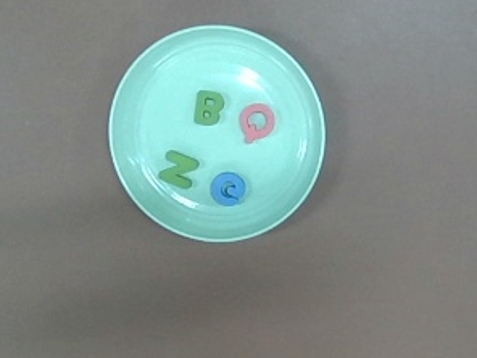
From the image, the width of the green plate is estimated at 20 cm.
